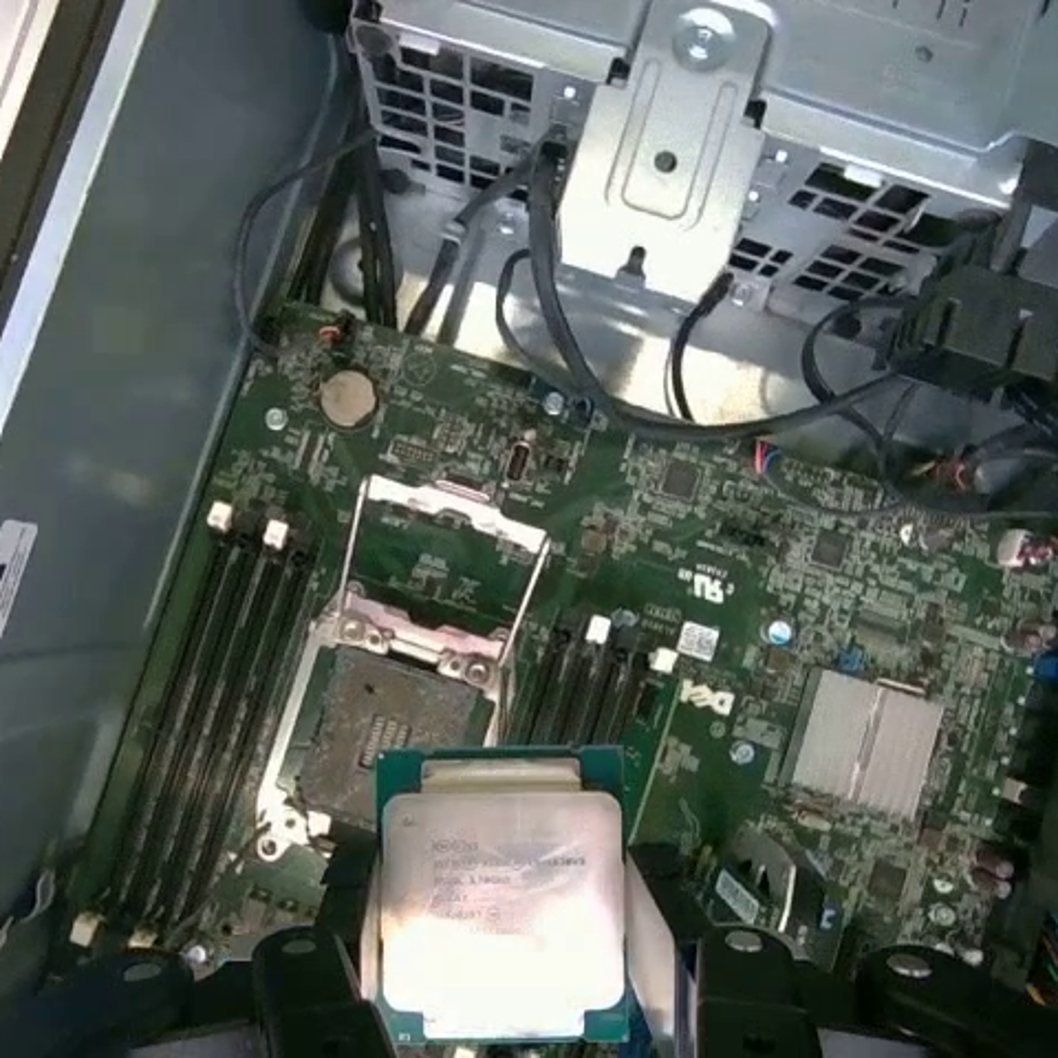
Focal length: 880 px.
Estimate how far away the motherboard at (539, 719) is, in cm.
30.6
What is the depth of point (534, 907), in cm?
15.2
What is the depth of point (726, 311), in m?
0.33
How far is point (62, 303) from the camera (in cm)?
17.7
